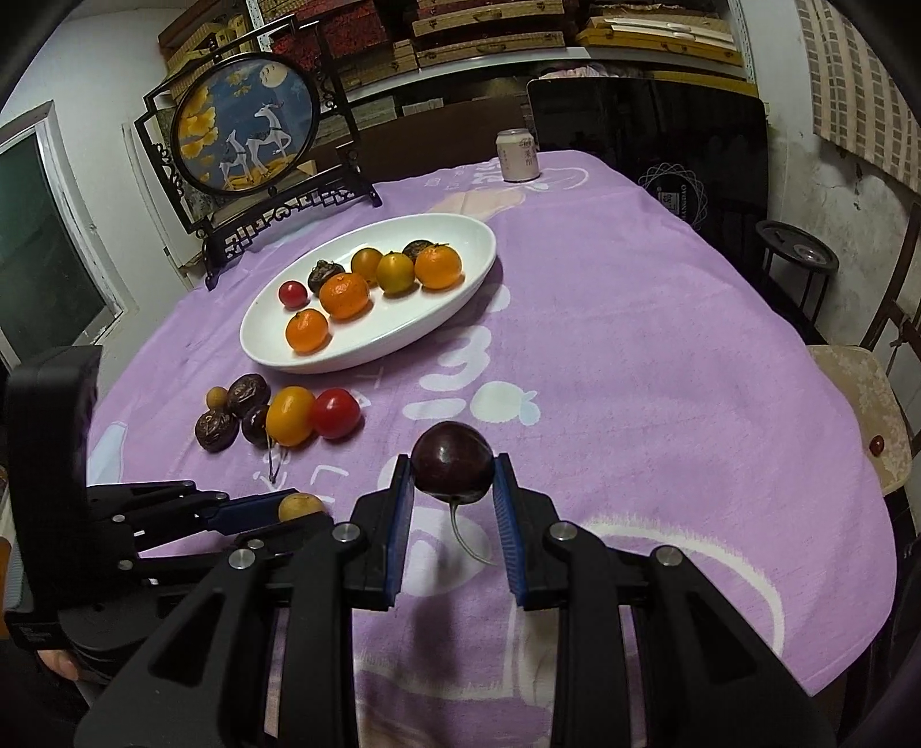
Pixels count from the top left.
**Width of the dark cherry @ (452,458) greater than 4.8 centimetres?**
no

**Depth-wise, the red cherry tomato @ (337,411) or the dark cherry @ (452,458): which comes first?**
the dark cherry

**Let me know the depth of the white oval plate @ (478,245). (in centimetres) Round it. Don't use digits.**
thirty-two centimetres

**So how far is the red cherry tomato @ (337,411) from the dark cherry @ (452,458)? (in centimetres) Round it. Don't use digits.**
twelve centimetres

